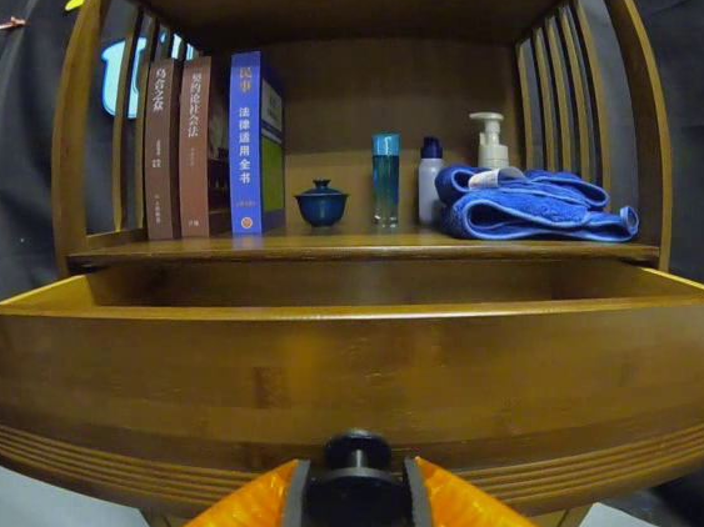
[request] Is the camera more than 6 cm away from the spot at pixel (410, 335)?
[reply] Yes
[request] Which of the spot at pixel (367, 391) and the spot at pixel (248, 521) is the camera farther from?
[reply] spot at pixel (367, 391)
[request] Who's closer to the camera, the spot at pixel (623, 339) or the spot at pixel (94, 61)?
[reply] spot at pixel (623, 339)
[request] What's the z-distance of the countertop at (365, 246) from the camera? Answer in cm. Leave out the unit.
[reply] 31.2
